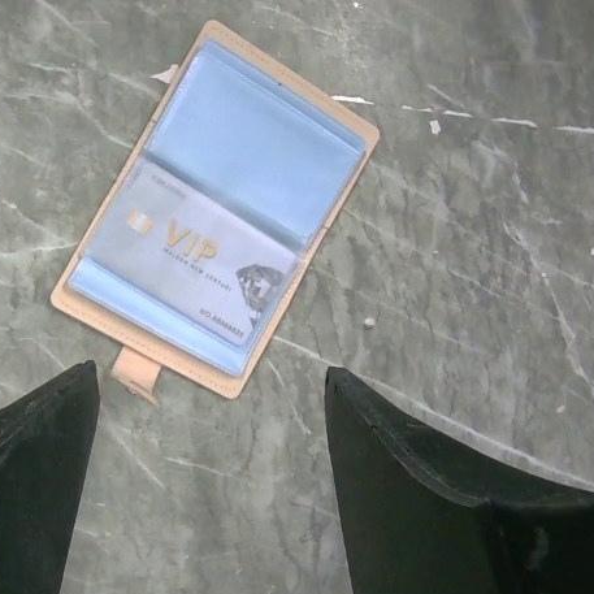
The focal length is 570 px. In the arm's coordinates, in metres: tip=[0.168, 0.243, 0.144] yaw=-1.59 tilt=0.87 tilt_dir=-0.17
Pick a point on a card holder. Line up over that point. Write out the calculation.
Card holder: at (186, 267)
Going straight down, the gripper lands at: (172, 343)
Gap right in the image ≈ 0.006 m
Gap up in the image ≈ 0.037 m
Image right, in the arm's axes = (cos(yaw), sin(yaw)) = (cos(-1.59), sin(-1.59)) = (-0.019, -1.000)
Image up, in the arm's axes = (-sin(yaw), cos(yaw)) = (1.000, -0.019)
Move = gap right · image right + gap up · image up = 0.006 · (-0.019, -1.000) + 0.037 · (1.000, -0.019) = (0.037, -0.007) m
Goal = tip + move = (0.168, 0.243) + (0.037, -0.007) = (0.205, 0.236) m
Length of the move = √(0.037² + (-0.007)²) = 0.038 m
Lined up already (within 0.02 m)? 0.038 ≥ 0.02, so no
